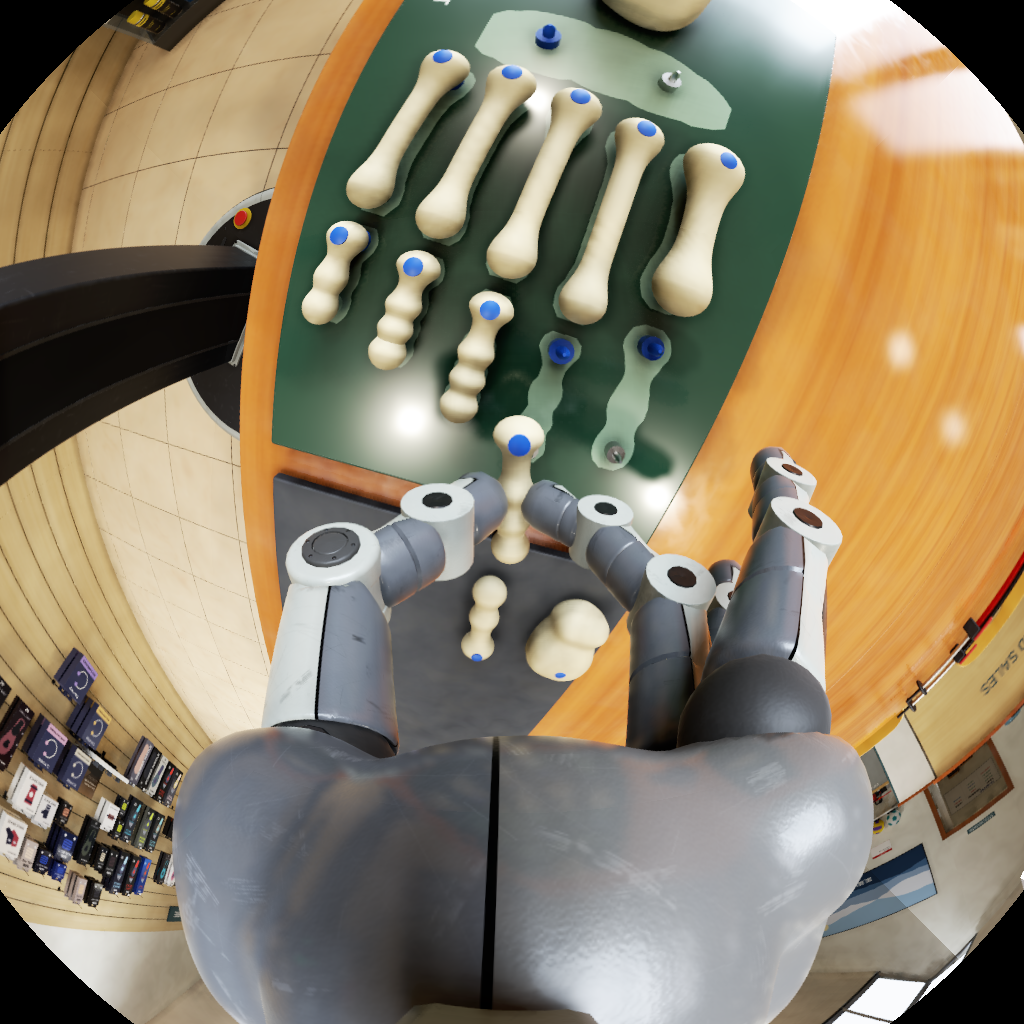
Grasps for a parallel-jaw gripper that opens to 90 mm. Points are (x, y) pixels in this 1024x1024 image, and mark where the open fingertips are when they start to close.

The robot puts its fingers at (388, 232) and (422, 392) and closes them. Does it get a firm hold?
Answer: No

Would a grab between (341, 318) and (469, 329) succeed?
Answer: No

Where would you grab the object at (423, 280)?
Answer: [[372, 299], [445, 321]]

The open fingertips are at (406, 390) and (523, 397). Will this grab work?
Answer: Yes

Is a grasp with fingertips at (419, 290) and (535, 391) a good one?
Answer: No

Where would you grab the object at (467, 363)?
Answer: [[437, 343], [515, 366]]

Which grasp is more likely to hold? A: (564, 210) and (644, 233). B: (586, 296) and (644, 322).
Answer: A

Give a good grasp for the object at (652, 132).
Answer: [[569, 208], [640, 235]]

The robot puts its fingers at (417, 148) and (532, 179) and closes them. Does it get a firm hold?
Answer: No

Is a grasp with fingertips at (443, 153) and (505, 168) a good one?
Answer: Yes

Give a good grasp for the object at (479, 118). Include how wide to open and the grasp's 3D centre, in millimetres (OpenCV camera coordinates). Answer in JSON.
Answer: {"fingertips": [[441, 146], [513, 168]], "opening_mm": 35, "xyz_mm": [-15, -156, 116]}

